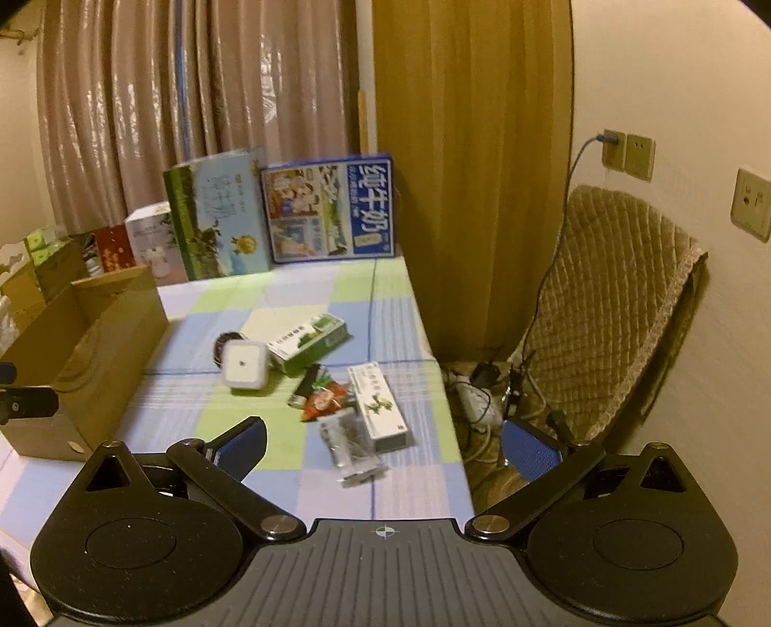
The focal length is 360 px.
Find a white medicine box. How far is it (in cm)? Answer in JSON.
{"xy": [381, 408], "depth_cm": 39.3}
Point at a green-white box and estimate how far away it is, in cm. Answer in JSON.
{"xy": [309, 343], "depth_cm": 49.3}
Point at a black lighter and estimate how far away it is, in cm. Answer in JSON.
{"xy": [305, 386], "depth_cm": 45.7}
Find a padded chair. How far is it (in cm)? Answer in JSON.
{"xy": [612, 309], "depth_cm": 61.8}
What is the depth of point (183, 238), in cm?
69.4
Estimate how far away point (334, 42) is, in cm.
116.0
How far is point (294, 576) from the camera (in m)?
0.044
